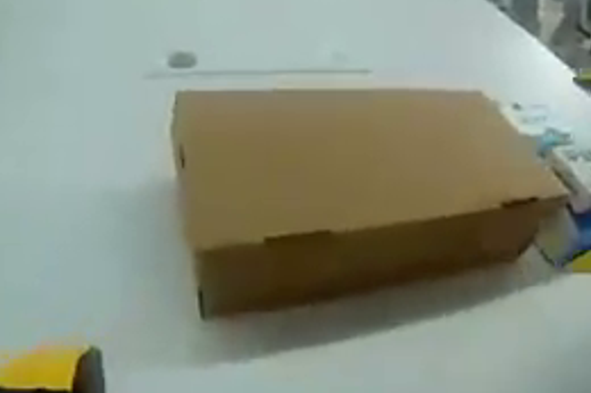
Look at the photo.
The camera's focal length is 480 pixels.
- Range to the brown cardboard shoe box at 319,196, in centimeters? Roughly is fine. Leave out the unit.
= 31
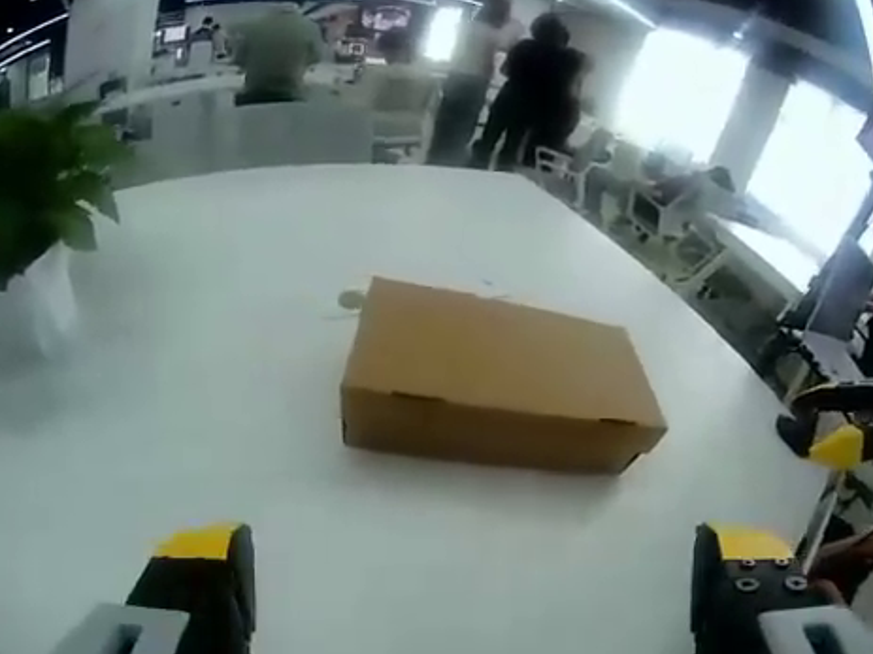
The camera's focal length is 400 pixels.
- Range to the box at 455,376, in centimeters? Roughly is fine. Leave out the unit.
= 33
